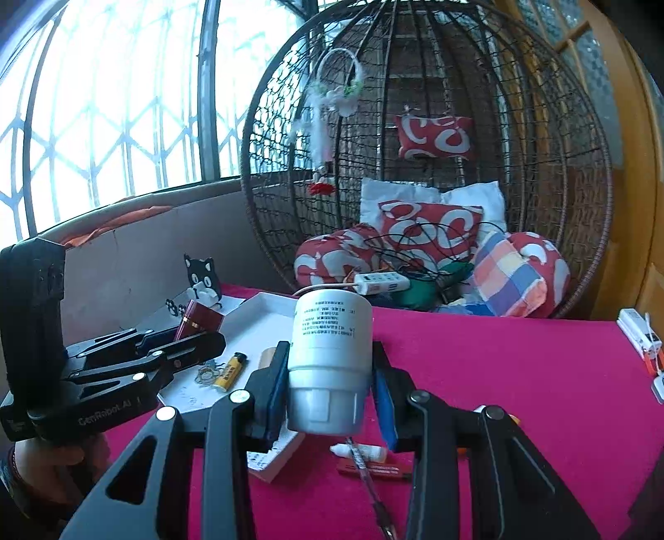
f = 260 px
Pulled directly away from the camera, would the white power strip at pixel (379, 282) lead the way ahead of the white plastic bottle at pixel (330, 347)?
Yes.
Assuming they are the same real size, which would fill less of this camera's frame, the white plastic bottle at pixel (330, 347) or the white power strip?
The white power strip.
